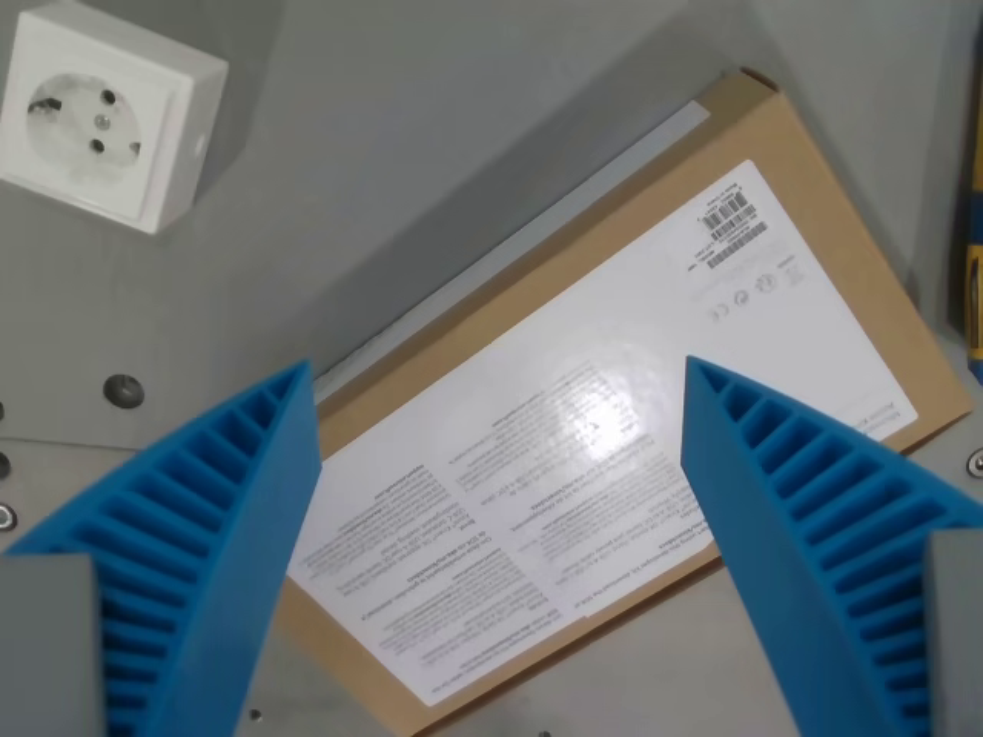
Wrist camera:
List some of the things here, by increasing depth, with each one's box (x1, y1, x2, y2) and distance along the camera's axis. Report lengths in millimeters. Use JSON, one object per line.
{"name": "brown cardboard box", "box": [278, 74, 971, 735], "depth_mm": 319}
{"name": "white power socket", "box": [0, 2, 227, 233], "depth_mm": 344}

